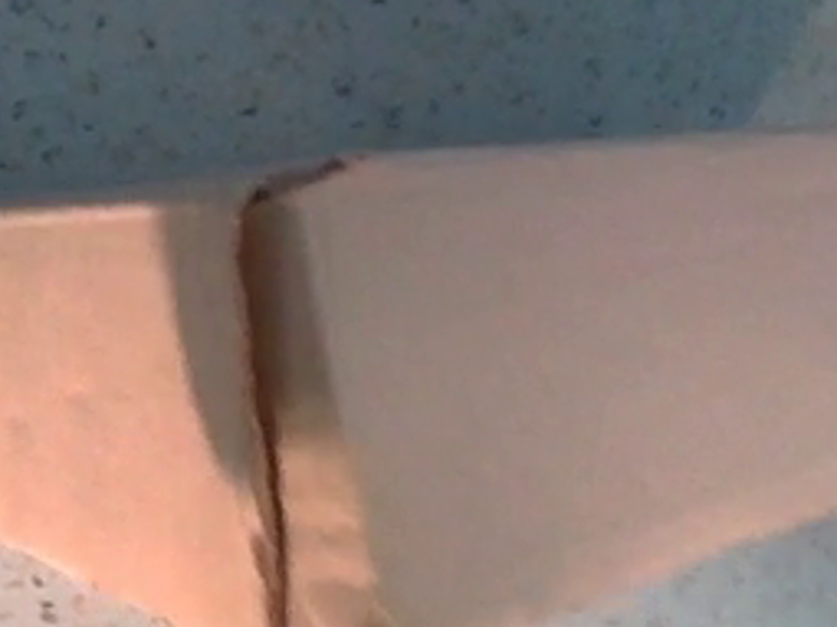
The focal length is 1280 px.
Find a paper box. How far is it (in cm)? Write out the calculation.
Pixel: (408, 408)
Opposite edges: (496, 149), (553, 611)
Apparent span = √((553 − 496)² + (611 − 149)²) = 466 px
Real span ≈ 4.0 cm
Depth = focal length × real span / apparent span = 1280 × 4.0 / 466 = 11.0 cm
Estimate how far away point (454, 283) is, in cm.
10.3
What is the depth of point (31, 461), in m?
0.143
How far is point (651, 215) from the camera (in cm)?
11.7
